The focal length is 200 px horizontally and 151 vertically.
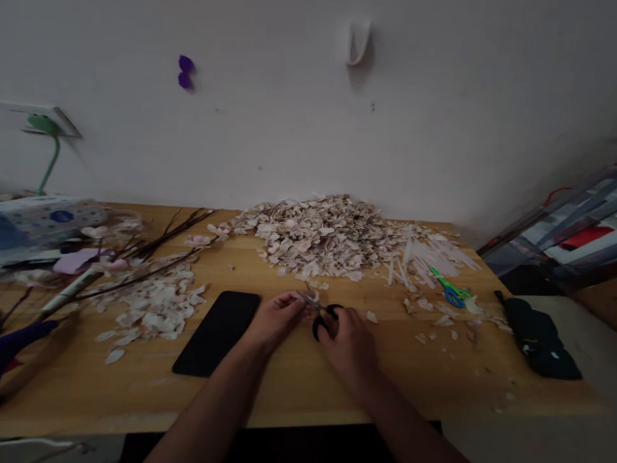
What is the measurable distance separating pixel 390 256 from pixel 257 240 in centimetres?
36.3

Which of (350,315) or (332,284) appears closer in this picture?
(350,315)

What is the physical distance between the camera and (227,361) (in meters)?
0.295

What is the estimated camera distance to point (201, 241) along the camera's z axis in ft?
1.640

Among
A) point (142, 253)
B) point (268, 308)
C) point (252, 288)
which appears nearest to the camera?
point (268, 308)

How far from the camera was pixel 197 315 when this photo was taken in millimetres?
399

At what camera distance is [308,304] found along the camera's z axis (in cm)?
35.3

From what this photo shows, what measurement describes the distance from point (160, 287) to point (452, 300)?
627 mm

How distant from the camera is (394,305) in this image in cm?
42.1

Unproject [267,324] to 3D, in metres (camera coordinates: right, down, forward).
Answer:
(-0.061, 0.187, 0.318)

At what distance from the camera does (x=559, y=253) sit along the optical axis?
1.419 m

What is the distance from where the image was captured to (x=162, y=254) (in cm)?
52.0

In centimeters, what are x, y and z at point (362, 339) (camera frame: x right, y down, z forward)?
(8.6, 22.5, 31.5)

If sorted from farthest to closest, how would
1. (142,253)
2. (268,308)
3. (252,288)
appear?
(142,253), (252,288), (268,308)

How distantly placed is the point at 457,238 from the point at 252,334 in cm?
66.5

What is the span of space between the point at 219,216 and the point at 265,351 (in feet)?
1.615

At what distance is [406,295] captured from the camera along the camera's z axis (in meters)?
0.440

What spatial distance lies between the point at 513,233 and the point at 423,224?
31.5cm

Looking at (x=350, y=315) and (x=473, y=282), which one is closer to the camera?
(x=350, y=315)

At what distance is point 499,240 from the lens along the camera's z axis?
2.163 ft

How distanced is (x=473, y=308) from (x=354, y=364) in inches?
12.48

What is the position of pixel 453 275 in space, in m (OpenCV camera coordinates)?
(0.376, 0.149, 0.495)
